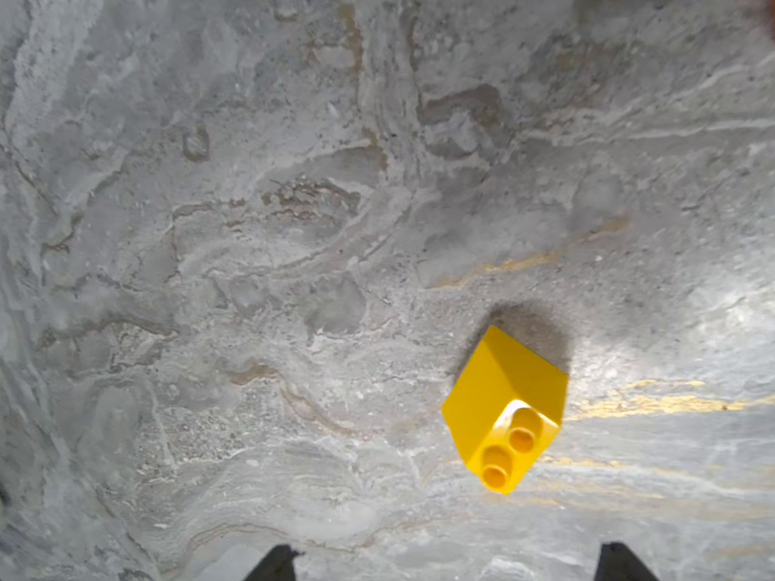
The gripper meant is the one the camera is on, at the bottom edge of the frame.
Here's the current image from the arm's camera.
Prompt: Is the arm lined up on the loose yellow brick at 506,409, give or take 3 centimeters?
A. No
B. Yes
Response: B. Yes

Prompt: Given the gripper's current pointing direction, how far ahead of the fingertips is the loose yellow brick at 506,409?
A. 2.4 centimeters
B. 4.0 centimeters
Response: B. 4.0 centimeters

